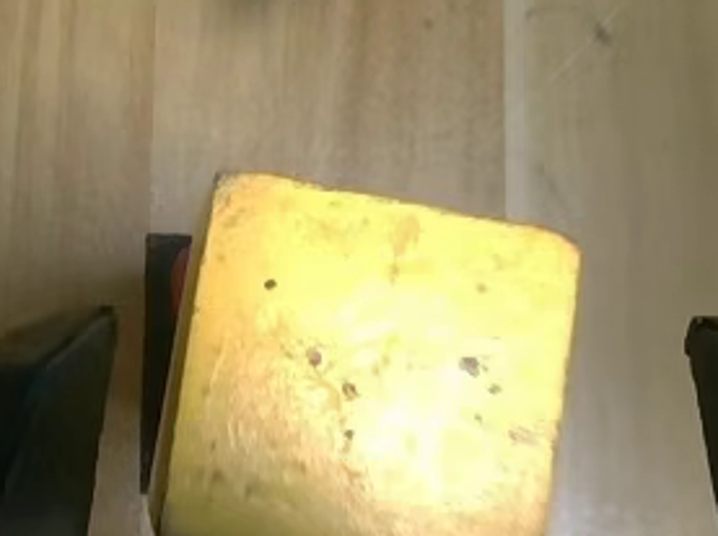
Prompt: Could you estimate how far the surface at x=449, y=22 is from the camera?
a: 9.5 inches
b: 4.8 inches
c: 18.5 inches
d: 2.5 inches
Response: a

Prompt: What distance separates the surface at x=237, y=110 from the camera?
a: 8.9 inches
b: 2.4 inches
c: 4.6 inches
Response: a

Prompt: depth of the surface at x=657, y=337
a: 13.4 inches
b: 9.5 inches
Response: b

Prompt: Answer this for the image: the surface at x=688, y=112 closer to the camera than the surface at x=384, y=459?
a: Yes
b: No
Response: b

Prompt: distance camera the surface at x=478, y=293
a: 14.4 inches
b: 7.6 inches
c: 4.0 inches
Response: c

